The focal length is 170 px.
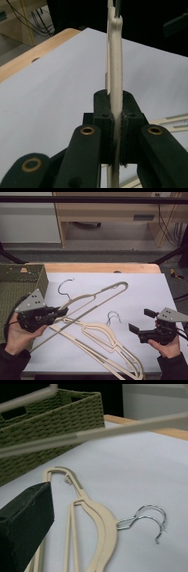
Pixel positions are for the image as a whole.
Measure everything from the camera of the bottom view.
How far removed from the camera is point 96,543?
0.259 m

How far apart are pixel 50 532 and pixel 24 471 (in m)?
0.216

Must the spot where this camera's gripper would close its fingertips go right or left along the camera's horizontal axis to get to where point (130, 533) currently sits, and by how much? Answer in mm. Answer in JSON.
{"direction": "right", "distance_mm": 35}

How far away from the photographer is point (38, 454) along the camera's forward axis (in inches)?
17.93

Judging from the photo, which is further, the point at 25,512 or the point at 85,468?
the point at 85,468

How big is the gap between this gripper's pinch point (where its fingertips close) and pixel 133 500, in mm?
209

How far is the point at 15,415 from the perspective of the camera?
632 millimetres

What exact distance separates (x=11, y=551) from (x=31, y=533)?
0.038ft

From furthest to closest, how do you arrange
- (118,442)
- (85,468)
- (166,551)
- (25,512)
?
(118,442) → (85,468) → (166,551) → (25,512)

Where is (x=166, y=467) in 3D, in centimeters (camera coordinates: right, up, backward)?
(16.1, 2.4, -36.3)

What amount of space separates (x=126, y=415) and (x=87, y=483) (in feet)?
5.412

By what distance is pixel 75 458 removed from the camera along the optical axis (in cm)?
46.6

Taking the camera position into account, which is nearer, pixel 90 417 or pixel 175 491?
pixel 175 491

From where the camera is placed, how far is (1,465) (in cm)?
41.5

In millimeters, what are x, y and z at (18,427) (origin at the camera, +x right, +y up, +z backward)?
(-169, 115, -406)

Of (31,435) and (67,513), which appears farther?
(31,435)

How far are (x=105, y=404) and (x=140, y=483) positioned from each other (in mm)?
1320

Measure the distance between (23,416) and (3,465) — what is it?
0.303 meters

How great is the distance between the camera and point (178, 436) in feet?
1.623

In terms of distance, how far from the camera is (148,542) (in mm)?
240

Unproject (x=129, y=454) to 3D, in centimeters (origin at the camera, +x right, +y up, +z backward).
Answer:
(9.3, 6.2, -43.4)

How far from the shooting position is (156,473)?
0.353m

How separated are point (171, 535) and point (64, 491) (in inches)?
8.84

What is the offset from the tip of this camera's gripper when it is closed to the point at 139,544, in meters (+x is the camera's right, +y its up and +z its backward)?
(0.044, -0.090, -0.131)

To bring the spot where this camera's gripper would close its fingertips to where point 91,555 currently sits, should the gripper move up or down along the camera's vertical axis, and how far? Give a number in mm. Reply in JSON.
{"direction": "down", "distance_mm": 105}

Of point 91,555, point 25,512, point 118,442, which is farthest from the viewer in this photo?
point 118,442

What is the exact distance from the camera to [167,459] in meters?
0.384
